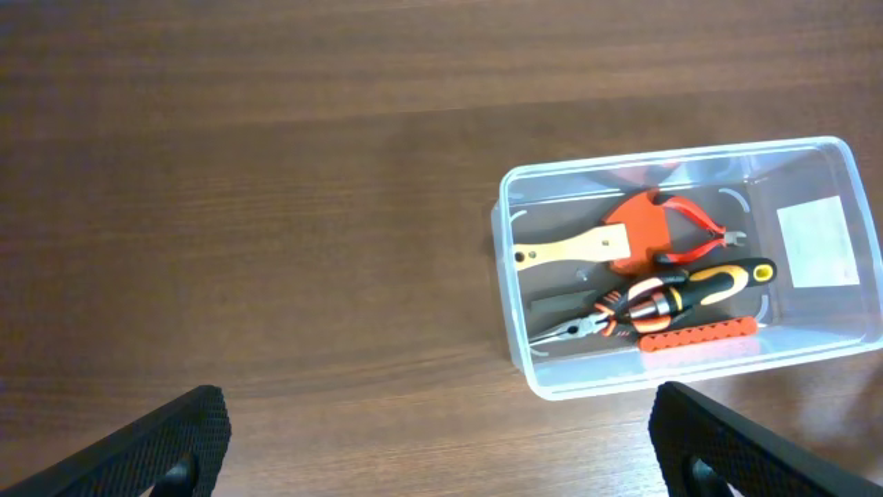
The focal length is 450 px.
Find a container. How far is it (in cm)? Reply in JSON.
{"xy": [777, 188], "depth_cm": 45.3}
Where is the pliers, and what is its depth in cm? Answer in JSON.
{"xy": [725, 239], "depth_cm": 46.4}
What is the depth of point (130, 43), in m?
0.45
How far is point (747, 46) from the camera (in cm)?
50.5
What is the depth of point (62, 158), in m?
0.43
